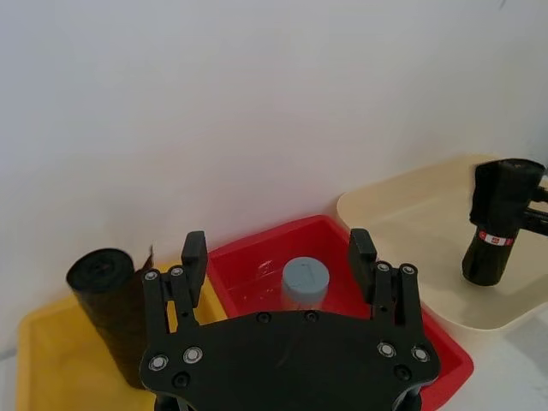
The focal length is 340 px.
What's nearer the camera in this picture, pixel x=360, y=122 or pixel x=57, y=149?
pixel x=57, y=149

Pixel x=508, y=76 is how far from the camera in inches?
22.6in

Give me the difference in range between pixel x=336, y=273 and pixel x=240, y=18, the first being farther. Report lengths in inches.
7.1in

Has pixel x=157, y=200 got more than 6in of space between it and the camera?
yes

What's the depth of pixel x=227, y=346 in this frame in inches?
4.3in

